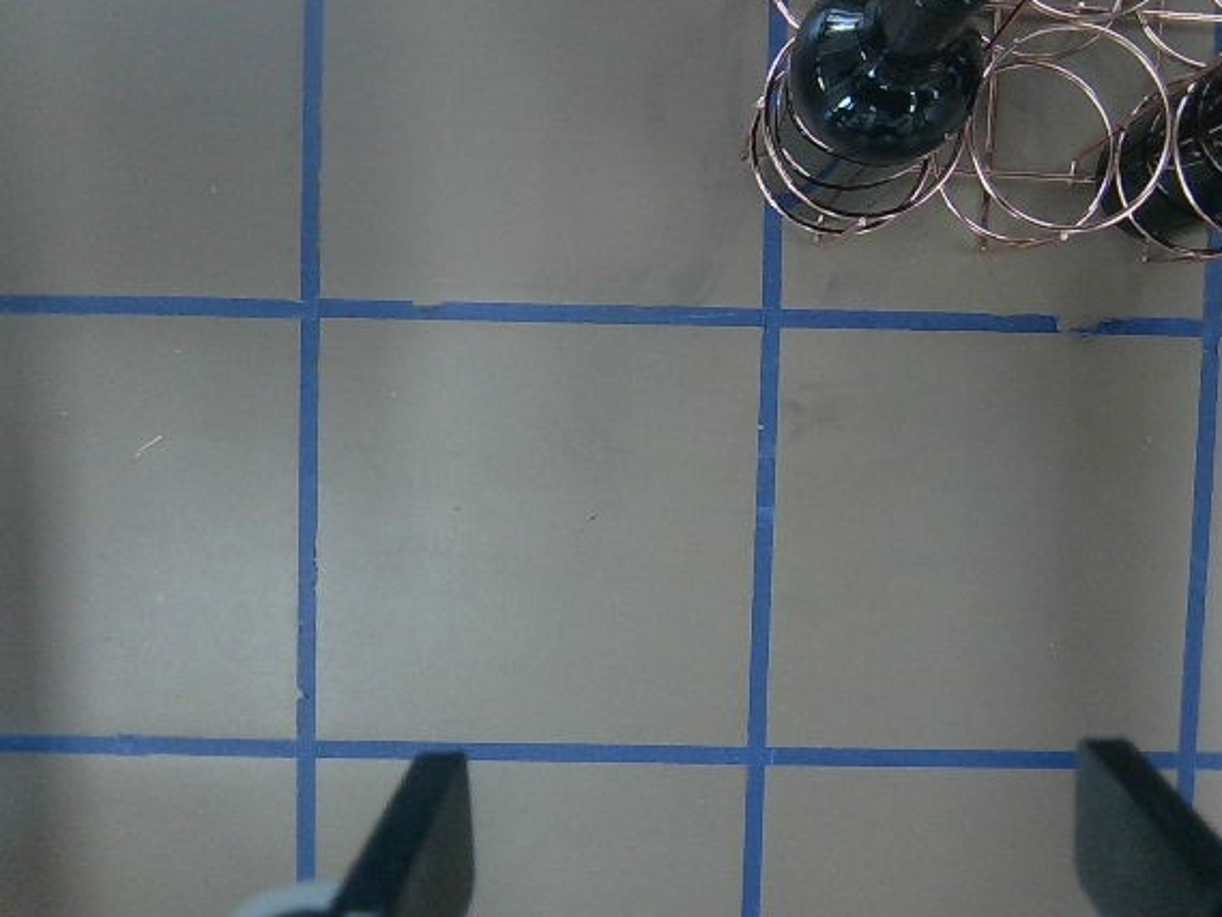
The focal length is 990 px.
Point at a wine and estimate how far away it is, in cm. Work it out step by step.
Position in the image: (885, 63)
Opposite edges: (802, 25), (978, 88)
Span in pixels = √((978 - 802)² + (88 - 25)²) = 187 px
Real span ≈ 6.8 cm
Distance = focal length · real span / span in pixels = 990 · 6.8 / 187 = 36.0 cm
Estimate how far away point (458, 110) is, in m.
0.52
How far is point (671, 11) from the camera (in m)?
0.52
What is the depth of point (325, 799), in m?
0.54
